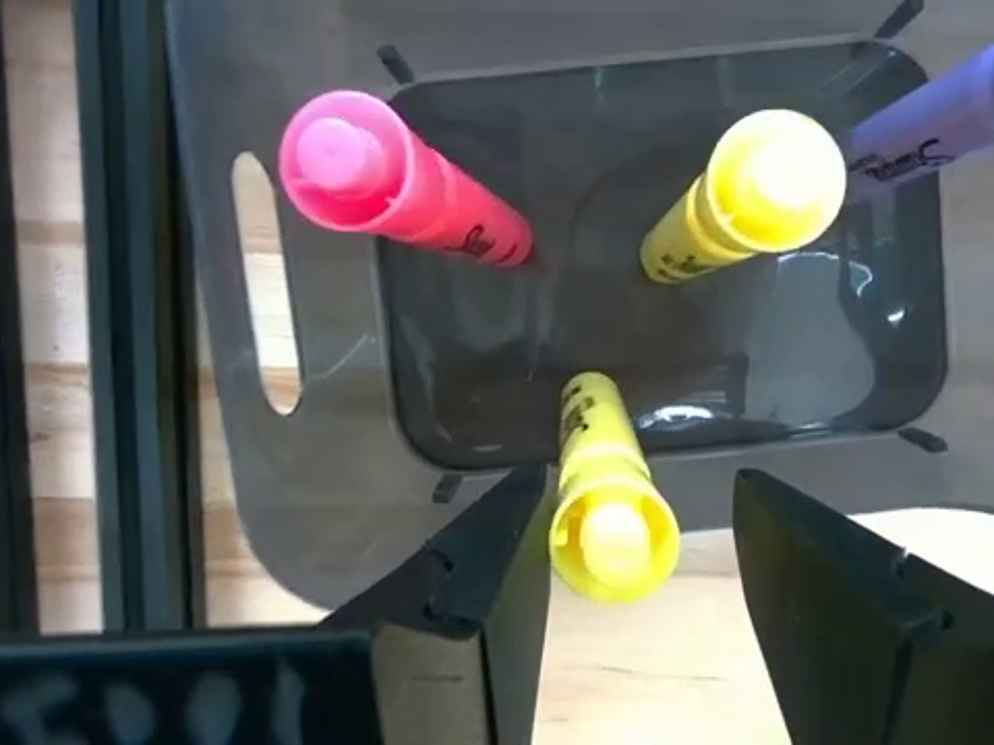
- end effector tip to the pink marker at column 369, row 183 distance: 6.3 centimeters.
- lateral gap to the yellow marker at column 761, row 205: 1.2 centimeters to the right.
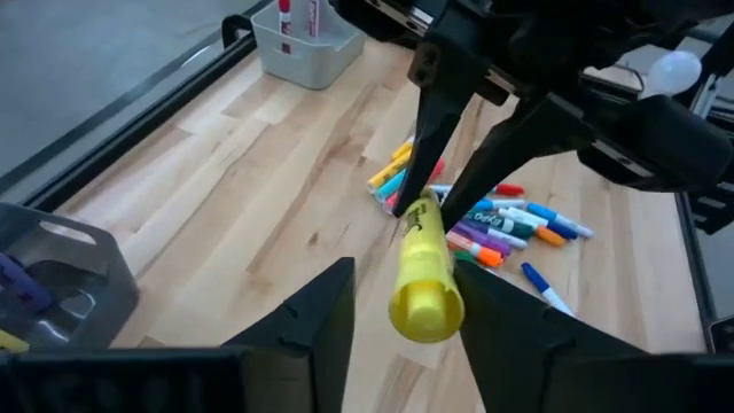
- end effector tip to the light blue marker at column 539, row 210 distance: 43.0 centimeters.
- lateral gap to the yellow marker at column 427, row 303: 0.3 centimeters to the right.
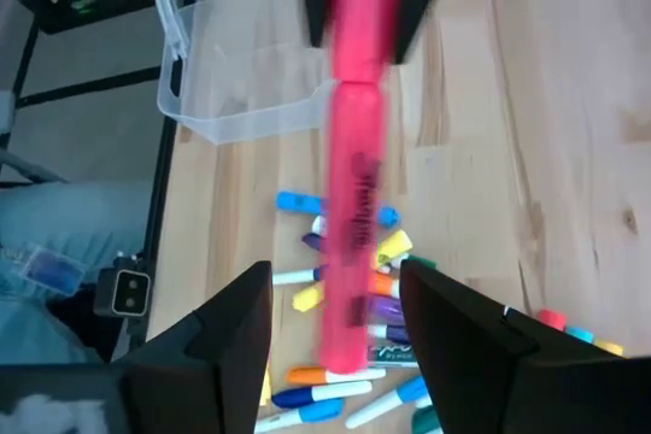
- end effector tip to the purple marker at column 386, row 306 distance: 23.8 centimeters.
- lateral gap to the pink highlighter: 0.4 centimeters to the right.
